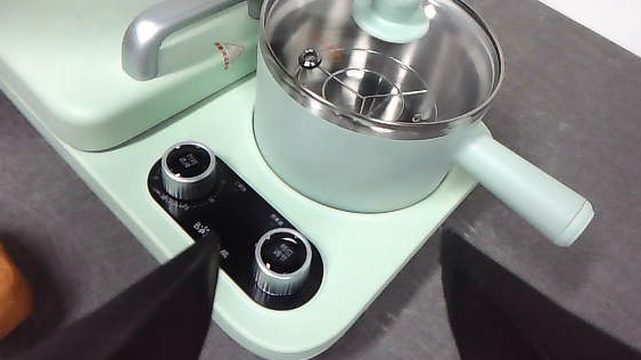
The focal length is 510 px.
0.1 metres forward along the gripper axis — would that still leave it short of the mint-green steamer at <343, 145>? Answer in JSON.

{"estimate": true}

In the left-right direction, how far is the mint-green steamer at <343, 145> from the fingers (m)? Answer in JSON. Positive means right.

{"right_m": 0.008}

